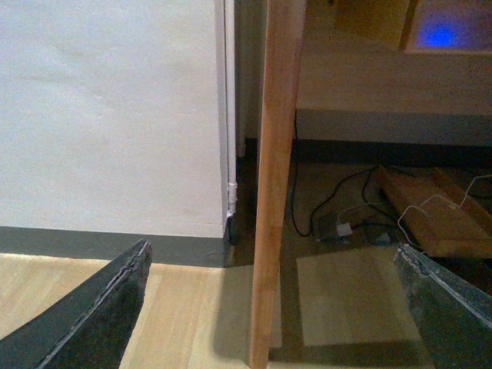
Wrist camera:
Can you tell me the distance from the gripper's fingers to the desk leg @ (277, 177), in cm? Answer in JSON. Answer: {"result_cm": 30.1}
